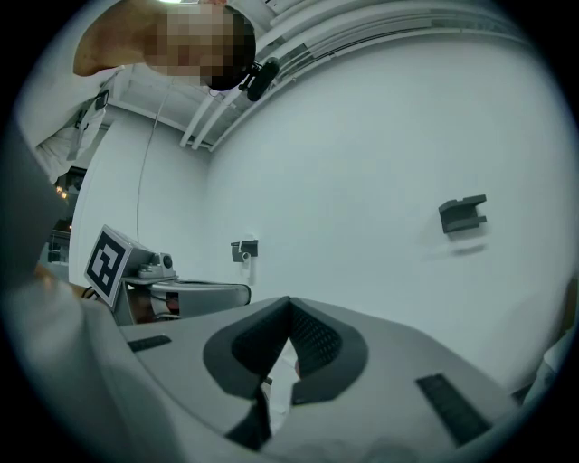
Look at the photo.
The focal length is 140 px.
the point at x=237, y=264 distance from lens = 99.1 centimetres
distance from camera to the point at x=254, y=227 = 91.7 centimetres
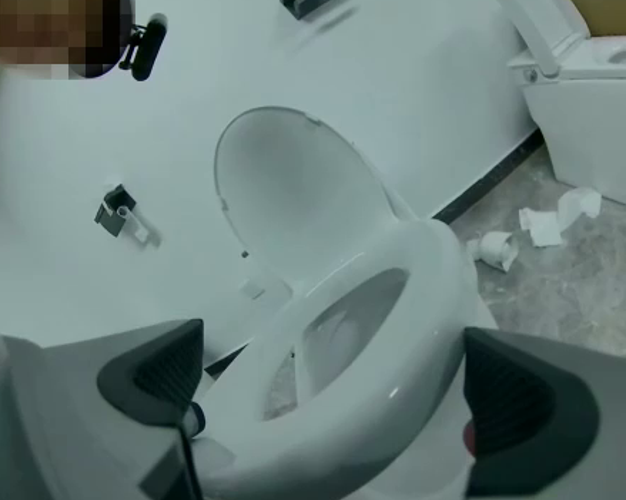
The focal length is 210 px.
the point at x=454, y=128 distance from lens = 64.1 centimetres
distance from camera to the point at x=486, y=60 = 48.2 centimetres
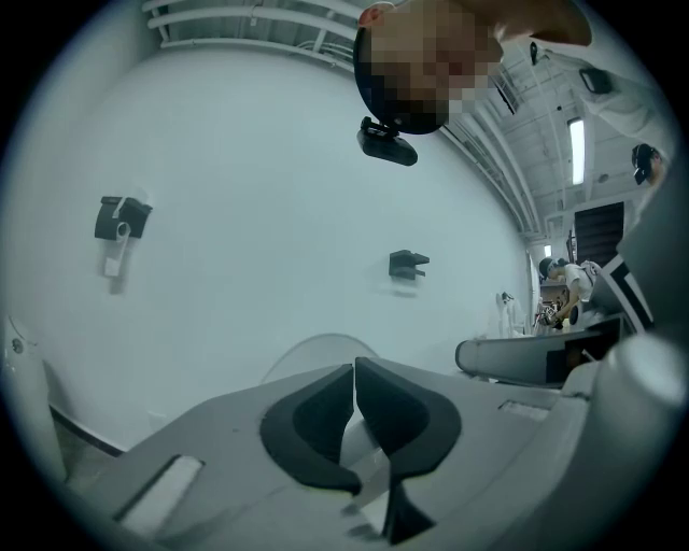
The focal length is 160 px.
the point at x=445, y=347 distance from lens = 84.0 centimetres
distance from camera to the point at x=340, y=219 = 61.3 centimetres
